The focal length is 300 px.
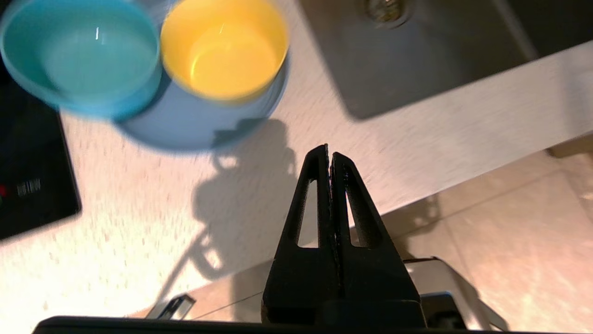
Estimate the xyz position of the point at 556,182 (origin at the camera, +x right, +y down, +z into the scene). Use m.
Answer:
(1.002, 0.042, 1.152)

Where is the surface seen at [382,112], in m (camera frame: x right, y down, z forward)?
(0.096, -0.065, 0.336)

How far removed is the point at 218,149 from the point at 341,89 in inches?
5.95

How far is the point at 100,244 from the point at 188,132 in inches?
5.31

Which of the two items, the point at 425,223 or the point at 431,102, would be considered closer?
the point at 431,102

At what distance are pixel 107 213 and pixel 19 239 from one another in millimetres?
80

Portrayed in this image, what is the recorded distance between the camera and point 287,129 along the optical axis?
321 mm

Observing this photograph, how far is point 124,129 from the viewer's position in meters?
0.29

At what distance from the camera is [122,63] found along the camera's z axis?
288 millimetres

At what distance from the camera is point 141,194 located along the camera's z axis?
297mm

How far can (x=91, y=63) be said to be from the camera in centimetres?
28.4

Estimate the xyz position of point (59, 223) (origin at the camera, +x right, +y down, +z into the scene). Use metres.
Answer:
(-0.228, 0.050, 0.286)

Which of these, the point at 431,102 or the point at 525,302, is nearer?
the point at 431,102

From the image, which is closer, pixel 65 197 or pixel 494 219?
pixel 65 197

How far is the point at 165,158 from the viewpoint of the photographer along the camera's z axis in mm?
306

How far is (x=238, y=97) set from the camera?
0.919 ft

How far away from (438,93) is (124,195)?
1.181 ft

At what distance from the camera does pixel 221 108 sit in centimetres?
31.5

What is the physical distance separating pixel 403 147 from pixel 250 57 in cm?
19.1

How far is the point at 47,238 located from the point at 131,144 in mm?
115

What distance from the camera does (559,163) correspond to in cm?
117.0
